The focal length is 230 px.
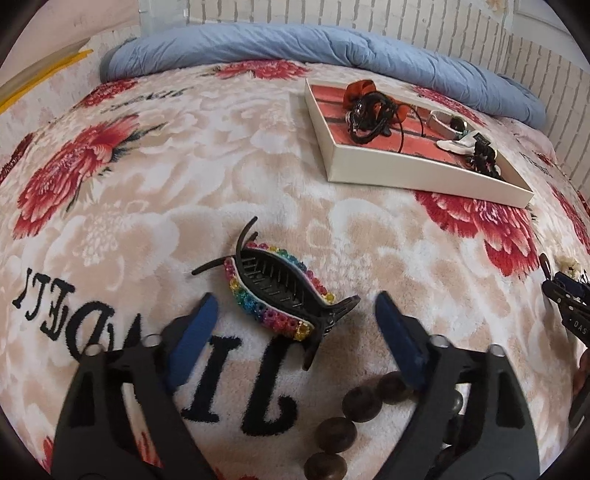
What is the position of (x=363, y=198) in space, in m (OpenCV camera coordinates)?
(0.056, -0.030, 0.180)

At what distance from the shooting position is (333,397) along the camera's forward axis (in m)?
0.092

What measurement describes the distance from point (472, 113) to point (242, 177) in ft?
2.700

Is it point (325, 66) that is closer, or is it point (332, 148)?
point (332, 148)

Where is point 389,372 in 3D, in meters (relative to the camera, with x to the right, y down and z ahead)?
(0.052, 0.075, 0.101)

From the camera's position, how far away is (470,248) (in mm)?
158

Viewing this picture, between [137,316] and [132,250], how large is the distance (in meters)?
0.050

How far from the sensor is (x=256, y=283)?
11.0 cm

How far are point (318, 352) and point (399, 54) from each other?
0.875 metres

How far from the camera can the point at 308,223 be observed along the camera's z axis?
158mm

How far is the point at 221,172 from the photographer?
0.185m

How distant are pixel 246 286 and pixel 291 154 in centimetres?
13.9

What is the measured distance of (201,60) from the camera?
528 mm

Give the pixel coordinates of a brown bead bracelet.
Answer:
[353, 413]

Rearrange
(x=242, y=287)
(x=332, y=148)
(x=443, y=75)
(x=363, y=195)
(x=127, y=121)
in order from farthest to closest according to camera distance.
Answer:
(x=443, y=75), (x=127, y=121), (x=363, y=195), (x=332, y=148), (x=242, y=287)

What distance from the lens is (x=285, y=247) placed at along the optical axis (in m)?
0.145

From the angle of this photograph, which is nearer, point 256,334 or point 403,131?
point 256,334

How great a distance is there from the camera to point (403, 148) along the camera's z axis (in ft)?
0.791
